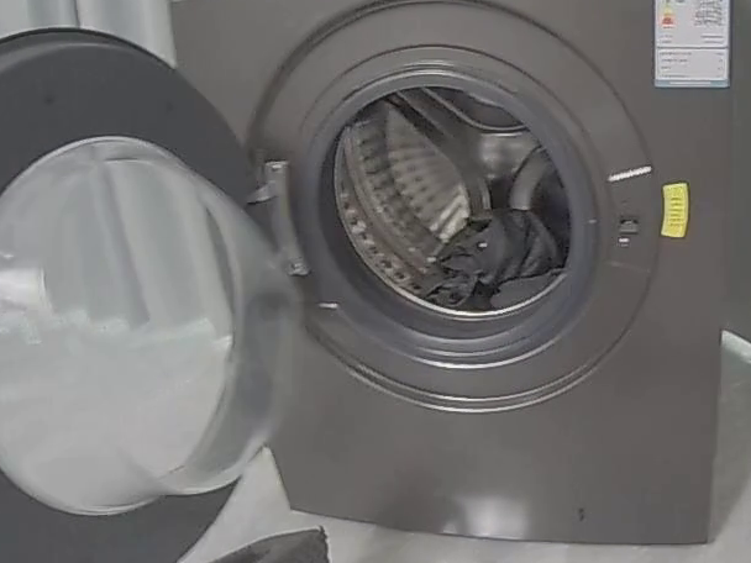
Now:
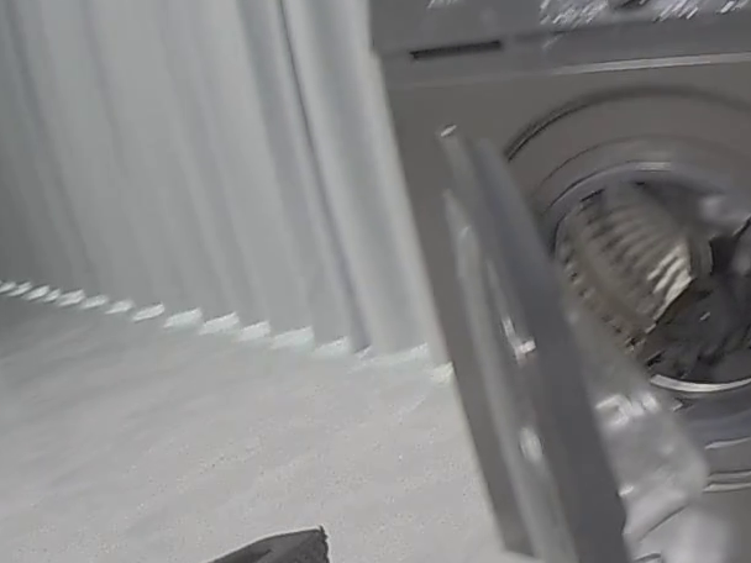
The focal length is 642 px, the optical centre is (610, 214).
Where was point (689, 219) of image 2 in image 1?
[469, 163]
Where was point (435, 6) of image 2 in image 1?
out of view
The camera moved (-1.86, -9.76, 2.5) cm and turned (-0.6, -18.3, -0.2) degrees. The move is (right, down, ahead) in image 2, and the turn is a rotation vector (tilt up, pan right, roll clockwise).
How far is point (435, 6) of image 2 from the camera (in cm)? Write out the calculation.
Same point in image 1: out of view, so can't triangulate
Estimated depth ≈ 61.3 cm
